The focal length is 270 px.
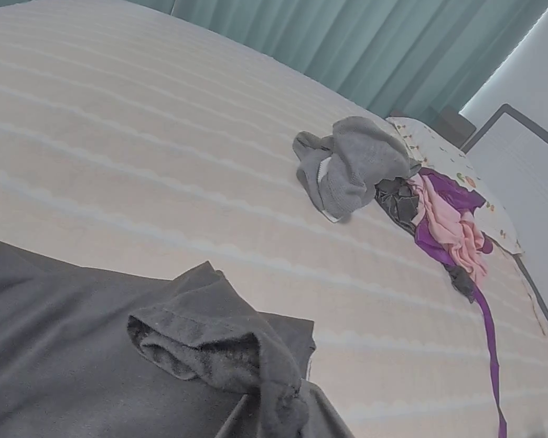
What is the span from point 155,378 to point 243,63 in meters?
0.90

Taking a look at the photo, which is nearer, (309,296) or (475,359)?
(309,296)

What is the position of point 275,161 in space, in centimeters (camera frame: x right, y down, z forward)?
(0.1, -9.4, 44.1)

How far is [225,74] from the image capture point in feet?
2.14

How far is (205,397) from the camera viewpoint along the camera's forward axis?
5.76 inches

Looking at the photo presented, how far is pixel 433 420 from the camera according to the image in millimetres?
223

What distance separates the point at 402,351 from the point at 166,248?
285mm

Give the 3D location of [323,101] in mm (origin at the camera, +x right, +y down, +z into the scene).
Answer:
(163, -401, 888)

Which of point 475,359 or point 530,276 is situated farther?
point 530,276

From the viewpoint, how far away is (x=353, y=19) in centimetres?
120.6

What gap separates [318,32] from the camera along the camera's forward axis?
4.176 feet

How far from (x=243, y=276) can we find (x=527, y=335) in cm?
71.8

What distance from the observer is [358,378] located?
0.23m

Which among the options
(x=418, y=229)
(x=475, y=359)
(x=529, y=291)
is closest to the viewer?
(x=475, y=359)

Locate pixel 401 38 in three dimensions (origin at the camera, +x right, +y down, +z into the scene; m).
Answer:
(0.664, -0.981, 1.232)

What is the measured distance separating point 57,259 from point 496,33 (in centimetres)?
198.3

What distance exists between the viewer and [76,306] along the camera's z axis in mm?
153

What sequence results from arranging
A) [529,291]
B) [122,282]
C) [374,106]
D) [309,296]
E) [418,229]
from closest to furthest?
1. [122,282]
2. [309,296]
3. [418,229]
4. [529,291]
5. [374,106]

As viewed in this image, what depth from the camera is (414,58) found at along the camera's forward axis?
1.30m

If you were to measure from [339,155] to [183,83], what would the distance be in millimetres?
342

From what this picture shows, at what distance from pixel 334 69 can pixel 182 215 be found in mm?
1449

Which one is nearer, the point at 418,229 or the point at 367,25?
the point at 418,229

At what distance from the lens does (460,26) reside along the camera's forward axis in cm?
111.5
